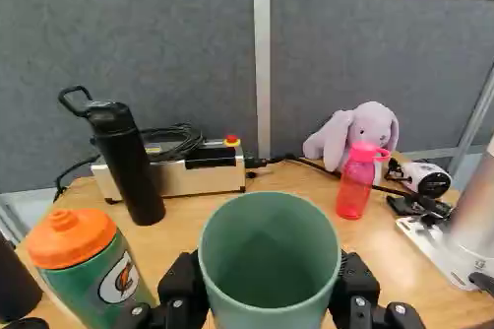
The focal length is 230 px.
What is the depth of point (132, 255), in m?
0.27
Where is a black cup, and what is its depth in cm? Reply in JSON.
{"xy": [7, 278], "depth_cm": 32.0}
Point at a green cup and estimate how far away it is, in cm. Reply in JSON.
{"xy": [269, 249], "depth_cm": 17.0}
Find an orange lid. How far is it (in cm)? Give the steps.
Pixel: (68, 236)
Edge pixels: (57, 210), (83, 261)
Apparent size = √((83 - 57)² + (261 - 210)²) = 57 px
True size ≈ 5.5 cm
Depth = focal length × true size / apparent size = 230 × 5.5 / 57 = 22.2 cm
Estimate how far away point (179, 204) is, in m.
0.60
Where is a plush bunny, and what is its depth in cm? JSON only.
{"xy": [370, 123], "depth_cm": 57.8}
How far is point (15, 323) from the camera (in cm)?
34.2
